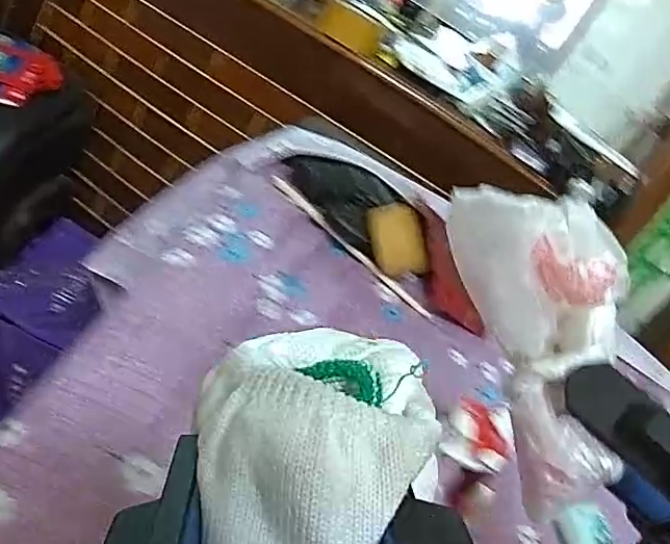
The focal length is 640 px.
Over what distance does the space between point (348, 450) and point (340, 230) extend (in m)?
0.50

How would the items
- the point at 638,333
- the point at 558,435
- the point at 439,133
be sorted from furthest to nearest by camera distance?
the point at 638,333 > the point at 439,133 > the point at 558,435

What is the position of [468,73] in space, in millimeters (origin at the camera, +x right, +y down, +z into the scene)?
(227, -331, 1020)

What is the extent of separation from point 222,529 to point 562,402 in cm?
11.4

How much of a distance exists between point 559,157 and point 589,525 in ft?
2.13

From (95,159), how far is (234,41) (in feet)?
1.20

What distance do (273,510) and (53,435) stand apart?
23.8cm

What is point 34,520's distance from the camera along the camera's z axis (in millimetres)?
248

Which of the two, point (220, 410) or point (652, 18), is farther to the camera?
point (652, 18)

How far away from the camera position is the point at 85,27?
1.03m

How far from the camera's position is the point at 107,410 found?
0.32 meters

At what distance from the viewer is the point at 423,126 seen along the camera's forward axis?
3.149ft

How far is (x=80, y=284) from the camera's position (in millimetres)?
1037

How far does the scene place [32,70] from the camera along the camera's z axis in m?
0.93

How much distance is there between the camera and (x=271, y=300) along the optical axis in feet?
1.57

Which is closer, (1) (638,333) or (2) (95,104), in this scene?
(2) (95,104)

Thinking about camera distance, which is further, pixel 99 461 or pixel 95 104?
pixel 95 104

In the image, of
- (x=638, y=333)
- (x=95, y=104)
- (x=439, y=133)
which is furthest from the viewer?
(x=638, y=333)

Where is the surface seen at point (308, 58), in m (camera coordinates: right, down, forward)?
(-0.037, -0.329, 0.948)

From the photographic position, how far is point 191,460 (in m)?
0.10

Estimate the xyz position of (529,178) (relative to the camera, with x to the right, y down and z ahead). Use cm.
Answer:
(30.5, -14.6, 96.4)

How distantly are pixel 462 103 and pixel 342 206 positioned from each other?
486 millimetres

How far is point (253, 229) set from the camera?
1.750 ft
